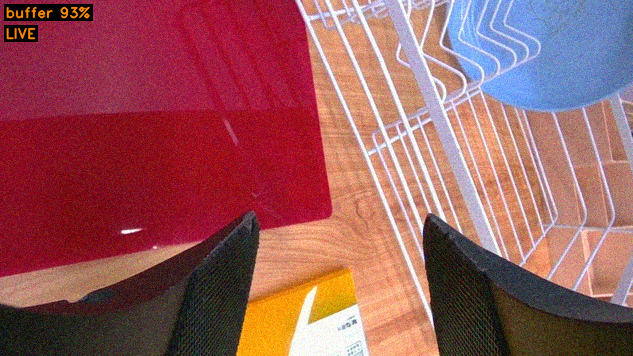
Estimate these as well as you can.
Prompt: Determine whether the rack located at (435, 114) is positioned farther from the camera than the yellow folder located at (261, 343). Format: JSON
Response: {"answer": false}

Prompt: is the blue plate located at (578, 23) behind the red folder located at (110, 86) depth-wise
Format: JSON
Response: {"answer": true}

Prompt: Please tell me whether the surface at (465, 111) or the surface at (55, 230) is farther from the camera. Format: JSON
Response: {"answer": "surface at (465, 111)"}

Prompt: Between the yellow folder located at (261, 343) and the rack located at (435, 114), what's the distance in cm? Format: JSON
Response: {"answer_cm": 18}

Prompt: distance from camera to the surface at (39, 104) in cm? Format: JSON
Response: {"answer_cm": 21}

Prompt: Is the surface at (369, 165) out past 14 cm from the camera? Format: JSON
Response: {"answer": true}

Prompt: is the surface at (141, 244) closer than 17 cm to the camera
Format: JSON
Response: {"answer": false}

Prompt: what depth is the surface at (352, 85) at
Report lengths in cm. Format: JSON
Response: {"answer_cm": 34}

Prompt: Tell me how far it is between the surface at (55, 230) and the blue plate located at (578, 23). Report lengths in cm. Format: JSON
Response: {"answer_cm": 44}

